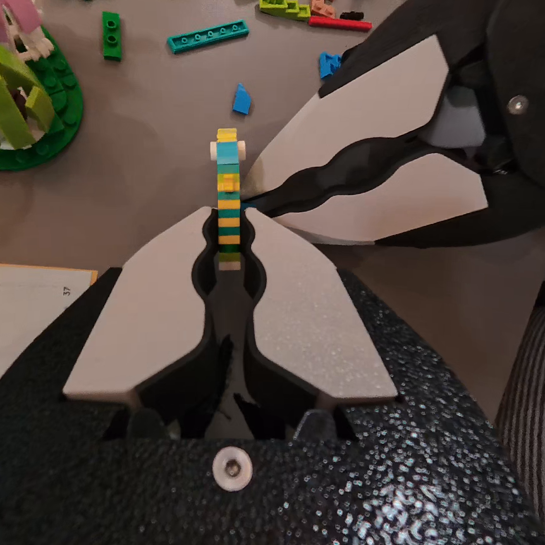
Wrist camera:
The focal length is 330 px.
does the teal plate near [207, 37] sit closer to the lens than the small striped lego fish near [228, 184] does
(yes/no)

no

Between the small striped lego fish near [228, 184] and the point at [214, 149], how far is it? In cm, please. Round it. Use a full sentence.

The segment joining the point at [214, 149] and the small striped lego fish near [228, 184] has a length of 2 cm.

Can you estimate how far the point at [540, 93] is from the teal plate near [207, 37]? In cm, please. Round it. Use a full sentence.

Measured in 3D, the distance from the teal plate near [207, 37] to the point at [540, 93] is 15 cm.

